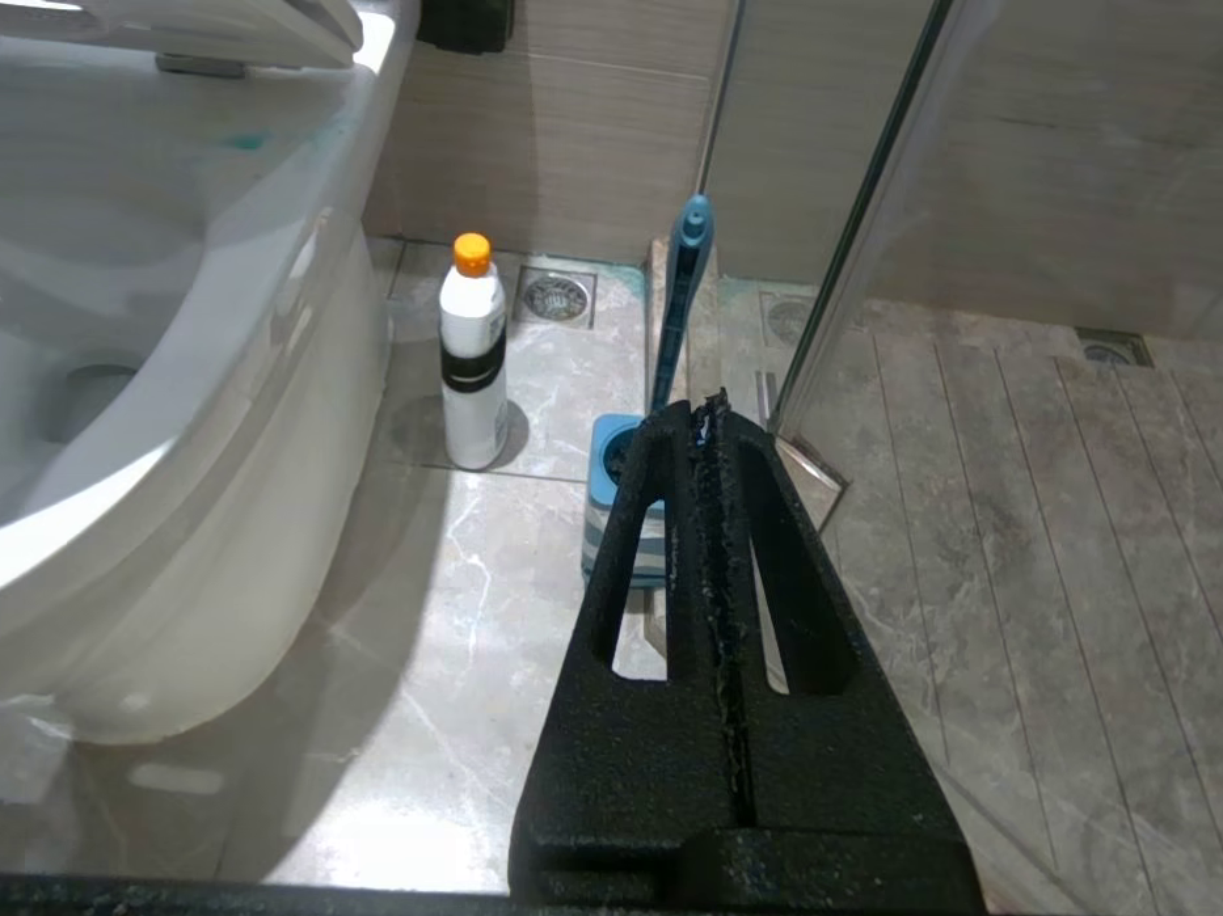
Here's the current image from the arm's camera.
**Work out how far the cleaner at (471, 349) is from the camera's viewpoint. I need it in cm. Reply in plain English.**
Maybe 77.1 cm.

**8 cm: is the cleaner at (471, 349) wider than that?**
Nope

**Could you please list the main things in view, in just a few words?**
Toilet, white bottle, blue brush and holder, floor drains, glass panel, black gripper

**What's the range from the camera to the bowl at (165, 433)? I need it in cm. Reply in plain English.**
Roughly 43.2 cm.

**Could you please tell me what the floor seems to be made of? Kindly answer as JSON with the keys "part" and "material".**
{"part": "floor", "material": "tile"}

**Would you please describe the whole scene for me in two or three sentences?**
This is a bathroom seen from above, with a white toilet on the left and a glass-walled shower area on the right. Between them, a white bottle with an orange cap stands on the grey floor near a drain, and a blue brush rests in a blue holder. A black gripper reaches into the view from the bottom.

